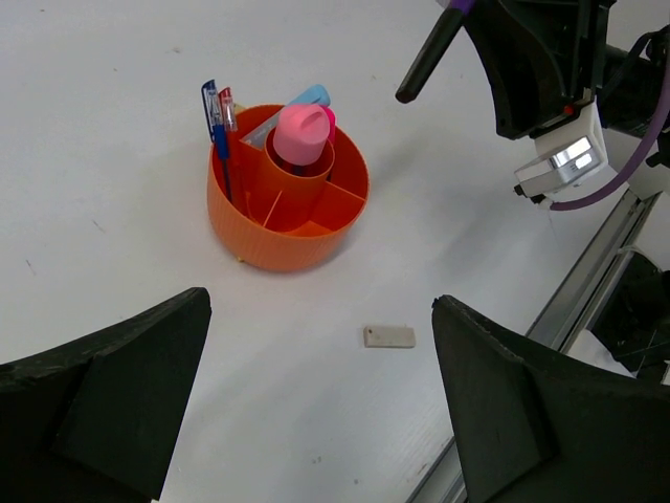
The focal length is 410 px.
> How far are the pincers' tips from the grey-white eraser block located at 378,335? Use millimetres.
284 millimetres
> how far in front of the tool tip is the light blue pen located at 315,94, along the approach
Use millimetres.
263 millimetres
> Horizontal alignment with the light blue pen located at 315,94 requires moving which way, left or right?
left
